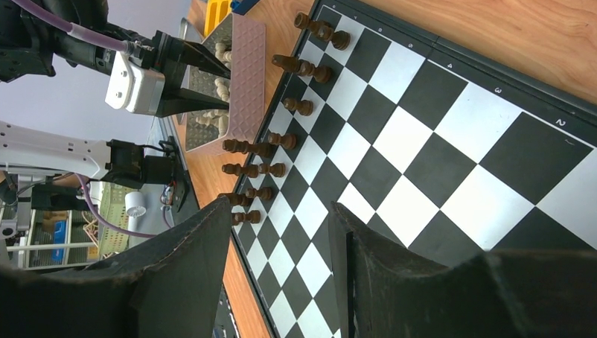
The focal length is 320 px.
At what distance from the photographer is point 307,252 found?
299 mm

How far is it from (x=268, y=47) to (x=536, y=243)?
0.375 metres

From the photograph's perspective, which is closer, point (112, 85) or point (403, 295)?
point (403, 295)

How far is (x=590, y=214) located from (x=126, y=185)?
0.690 m

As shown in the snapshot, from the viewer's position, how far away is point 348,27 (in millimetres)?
281

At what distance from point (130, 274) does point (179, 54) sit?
0.311 m

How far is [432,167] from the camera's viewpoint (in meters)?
0.207

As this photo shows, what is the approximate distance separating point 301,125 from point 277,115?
0.048 metres

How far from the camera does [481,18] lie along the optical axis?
210mm

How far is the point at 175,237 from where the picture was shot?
9.4 cm

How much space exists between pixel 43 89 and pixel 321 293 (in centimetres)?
86.7

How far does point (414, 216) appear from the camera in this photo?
21.4 centimetres

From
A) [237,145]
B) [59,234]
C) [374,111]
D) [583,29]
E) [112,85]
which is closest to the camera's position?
[583,29]

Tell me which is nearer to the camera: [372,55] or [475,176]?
[475,176]

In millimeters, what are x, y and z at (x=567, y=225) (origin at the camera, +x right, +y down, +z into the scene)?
(126, 27, 152)

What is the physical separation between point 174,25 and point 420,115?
0.765 m

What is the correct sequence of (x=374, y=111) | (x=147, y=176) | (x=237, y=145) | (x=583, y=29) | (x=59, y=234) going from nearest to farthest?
(x=583, y=29), (x=374, y=111), (x=237, y=145), (x=147, y=176), (x=59, y=234)

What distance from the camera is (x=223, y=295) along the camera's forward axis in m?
0.479

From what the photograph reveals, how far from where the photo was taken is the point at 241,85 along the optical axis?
408mm

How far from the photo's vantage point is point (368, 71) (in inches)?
10.15

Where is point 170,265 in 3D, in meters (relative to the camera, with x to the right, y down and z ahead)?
(-0.030, 0.023, 0.075)

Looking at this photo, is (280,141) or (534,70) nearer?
(534,70)

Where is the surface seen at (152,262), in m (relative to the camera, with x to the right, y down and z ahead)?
(-0.035, 0.022, 0.075)
